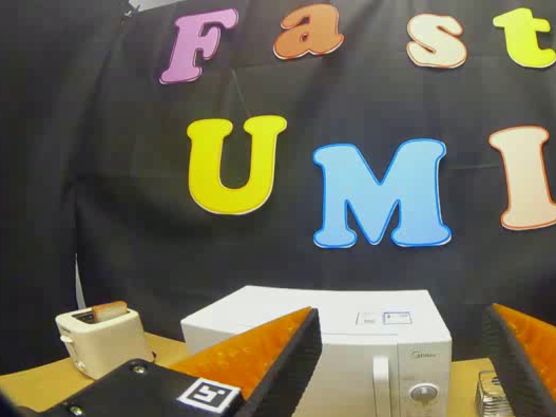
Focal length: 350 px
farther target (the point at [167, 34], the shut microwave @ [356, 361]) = point at [167, 34]
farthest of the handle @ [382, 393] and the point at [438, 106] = point at [438, 106]
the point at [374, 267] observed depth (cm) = 81.6
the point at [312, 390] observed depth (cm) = 44.4
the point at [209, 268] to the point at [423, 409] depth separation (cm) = 58.1
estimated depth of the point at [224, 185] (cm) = 99.2
